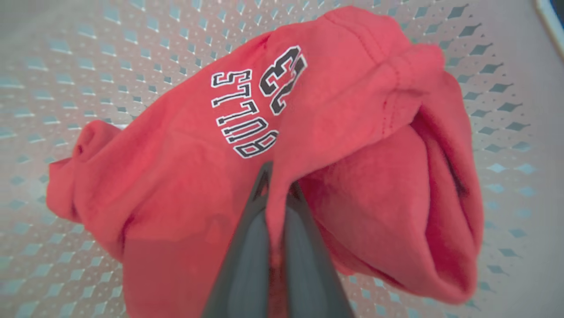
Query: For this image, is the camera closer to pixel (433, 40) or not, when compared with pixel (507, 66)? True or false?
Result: false
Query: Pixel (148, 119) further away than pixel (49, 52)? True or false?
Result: true
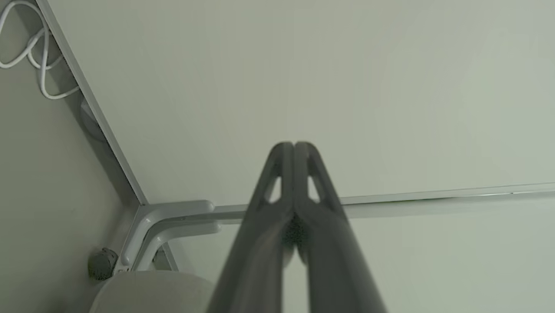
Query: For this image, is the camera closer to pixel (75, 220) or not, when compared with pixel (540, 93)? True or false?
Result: false
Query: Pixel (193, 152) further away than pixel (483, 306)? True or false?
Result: false
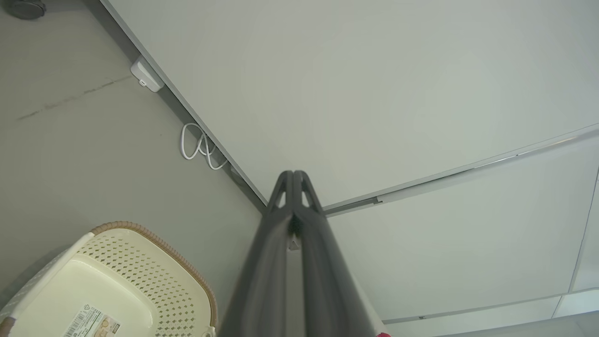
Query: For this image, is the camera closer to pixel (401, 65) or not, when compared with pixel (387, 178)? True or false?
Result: true
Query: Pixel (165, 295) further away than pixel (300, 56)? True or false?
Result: false
